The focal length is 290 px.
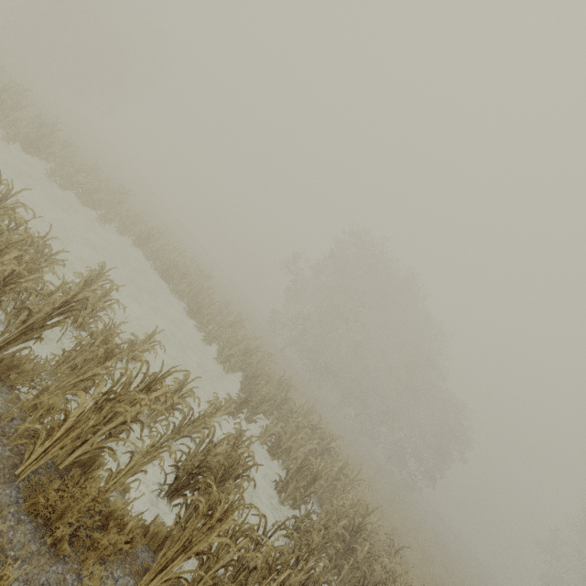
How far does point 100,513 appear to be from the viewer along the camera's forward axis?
161 inches

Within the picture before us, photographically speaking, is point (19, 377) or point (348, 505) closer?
point (19, 377)

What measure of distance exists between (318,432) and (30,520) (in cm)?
1170

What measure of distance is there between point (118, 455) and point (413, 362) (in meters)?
31.5

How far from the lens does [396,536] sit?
1595 cm

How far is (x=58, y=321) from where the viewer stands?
437 centimetres

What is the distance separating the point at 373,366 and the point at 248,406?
26747 mm

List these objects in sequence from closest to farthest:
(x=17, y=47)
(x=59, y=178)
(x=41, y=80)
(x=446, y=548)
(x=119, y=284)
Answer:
(x=119, y=284), (x=59, y=178), (x=446, y=548), (x=17, y=47), (x=41, y=80)

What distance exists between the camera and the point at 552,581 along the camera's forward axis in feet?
96.1

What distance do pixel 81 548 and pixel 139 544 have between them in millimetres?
651

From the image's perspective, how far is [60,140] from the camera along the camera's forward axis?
1449 centimetres

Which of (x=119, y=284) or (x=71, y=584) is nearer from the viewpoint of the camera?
(x=71, y=584)

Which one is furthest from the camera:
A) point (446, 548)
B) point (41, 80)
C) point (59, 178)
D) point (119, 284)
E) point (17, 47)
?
point (41, 80)

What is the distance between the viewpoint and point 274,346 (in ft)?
106

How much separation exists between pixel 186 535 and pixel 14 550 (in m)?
1.77

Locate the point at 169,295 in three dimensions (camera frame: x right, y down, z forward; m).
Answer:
(-6.88, 0.13, 16.38)

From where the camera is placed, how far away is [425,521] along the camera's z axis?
27.9 meters

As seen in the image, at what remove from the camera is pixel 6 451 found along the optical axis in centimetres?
367

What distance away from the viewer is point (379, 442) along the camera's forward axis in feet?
113

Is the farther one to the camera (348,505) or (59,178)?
(59,178)

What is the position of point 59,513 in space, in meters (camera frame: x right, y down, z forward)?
(-2.76, 2.60, 3.46)
